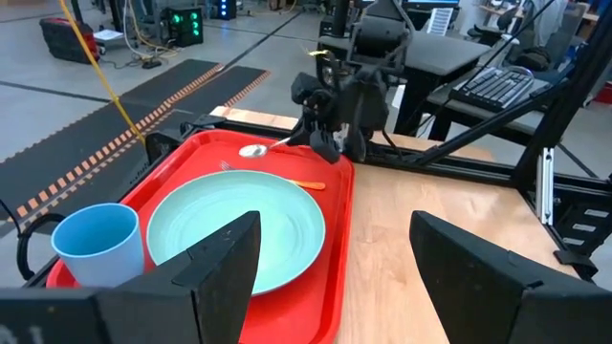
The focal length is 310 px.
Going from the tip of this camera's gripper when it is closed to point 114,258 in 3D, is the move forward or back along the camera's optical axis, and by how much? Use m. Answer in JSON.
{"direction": "forward", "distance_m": 0.200}

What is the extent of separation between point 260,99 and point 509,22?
10.445 ft

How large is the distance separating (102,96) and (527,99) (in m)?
3.152

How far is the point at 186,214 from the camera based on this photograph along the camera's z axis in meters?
0.473

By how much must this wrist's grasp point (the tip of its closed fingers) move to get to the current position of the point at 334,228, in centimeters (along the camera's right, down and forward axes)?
(3.1, 6.7, 39.3)

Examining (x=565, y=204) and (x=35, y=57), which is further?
(x=35, y=57)

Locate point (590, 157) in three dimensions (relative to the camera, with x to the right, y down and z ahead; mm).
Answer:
(2456, -158, 2674)

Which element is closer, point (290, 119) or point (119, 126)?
point (290, 119)

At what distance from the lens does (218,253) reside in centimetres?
7.3

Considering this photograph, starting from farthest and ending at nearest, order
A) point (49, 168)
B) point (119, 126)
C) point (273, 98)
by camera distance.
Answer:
point (273, 98) → point (119, 126) → point (49, 168)

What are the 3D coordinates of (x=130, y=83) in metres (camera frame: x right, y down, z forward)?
(-1.752, -0.903, 3.025)

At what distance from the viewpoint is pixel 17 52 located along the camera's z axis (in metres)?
3.390

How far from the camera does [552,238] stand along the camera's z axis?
542mm

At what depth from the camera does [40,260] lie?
1303 millimetres

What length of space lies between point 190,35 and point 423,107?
4222 millimetres

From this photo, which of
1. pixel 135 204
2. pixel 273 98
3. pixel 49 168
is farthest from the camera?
pixel 273 98

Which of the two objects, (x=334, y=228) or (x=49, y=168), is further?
(x=49, y=168)

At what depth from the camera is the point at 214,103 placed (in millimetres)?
2812

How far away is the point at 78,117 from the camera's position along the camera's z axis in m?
2.384

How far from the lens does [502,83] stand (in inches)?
38.72

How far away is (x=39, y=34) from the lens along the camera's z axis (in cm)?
395.1

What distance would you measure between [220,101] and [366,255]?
105.77 inches

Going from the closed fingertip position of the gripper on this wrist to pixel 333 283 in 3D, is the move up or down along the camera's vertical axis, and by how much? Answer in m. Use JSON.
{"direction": "down", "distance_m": 0.120}

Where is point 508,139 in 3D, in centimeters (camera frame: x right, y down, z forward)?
(53.0, -9.7, 81.7)

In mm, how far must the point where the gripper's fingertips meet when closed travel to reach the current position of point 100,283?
328

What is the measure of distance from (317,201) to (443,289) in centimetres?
47.1

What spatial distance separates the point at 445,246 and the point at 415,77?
930 mm
